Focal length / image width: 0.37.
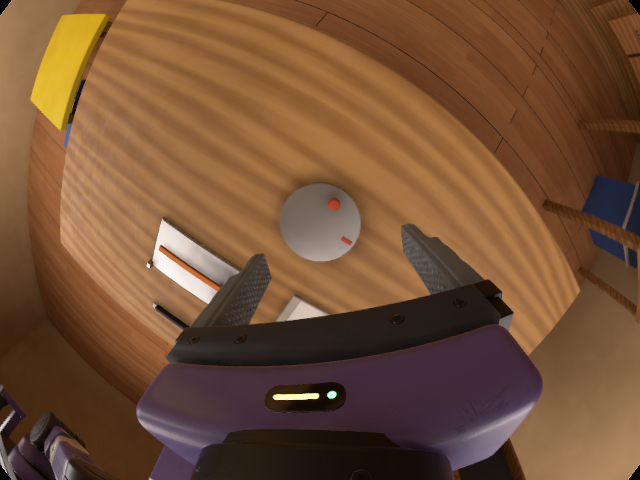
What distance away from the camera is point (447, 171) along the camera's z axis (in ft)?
1.23

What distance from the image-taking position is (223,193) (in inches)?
16.42

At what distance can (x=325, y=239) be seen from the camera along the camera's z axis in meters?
0.41

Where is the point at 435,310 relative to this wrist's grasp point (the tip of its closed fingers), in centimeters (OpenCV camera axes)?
(2.4, 1.0, -12.3)

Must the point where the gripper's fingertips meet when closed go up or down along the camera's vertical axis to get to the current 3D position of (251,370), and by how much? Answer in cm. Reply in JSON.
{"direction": "down", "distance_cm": 2.5}

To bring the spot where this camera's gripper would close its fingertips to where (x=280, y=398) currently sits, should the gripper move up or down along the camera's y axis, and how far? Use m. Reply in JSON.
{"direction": "down", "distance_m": 0.025}

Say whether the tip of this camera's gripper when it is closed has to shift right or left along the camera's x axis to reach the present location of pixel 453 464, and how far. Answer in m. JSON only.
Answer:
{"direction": "right", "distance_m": 0.026}

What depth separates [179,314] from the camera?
0.53m

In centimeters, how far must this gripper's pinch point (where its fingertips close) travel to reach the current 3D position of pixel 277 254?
28.3

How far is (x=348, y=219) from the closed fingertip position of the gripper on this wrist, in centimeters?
22.0

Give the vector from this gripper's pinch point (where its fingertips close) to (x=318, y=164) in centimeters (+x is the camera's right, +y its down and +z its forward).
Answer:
(-1.3, -14.0, 20.5)

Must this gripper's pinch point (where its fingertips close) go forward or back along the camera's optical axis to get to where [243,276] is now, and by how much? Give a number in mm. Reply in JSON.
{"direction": "back", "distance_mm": 34}

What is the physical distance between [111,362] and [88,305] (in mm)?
1076

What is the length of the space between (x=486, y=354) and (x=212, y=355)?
7.8cm

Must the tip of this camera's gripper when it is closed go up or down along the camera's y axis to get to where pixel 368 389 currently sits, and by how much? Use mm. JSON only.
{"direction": "down", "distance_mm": 22}

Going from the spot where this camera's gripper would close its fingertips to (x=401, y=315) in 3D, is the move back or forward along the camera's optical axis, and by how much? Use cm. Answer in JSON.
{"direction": "back", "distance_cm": 12.0}

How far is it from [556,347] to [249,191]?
8.957 ft

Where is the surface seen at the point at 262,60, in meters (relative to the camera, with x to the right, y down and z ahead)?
(-0.103, -0.322, 0.329)

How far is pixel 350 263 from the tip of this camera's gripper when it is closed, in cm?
26.9

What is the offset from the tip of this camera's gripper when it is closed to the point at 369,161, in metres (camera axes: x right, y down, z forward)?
(0.074, -0.145, 0.198)
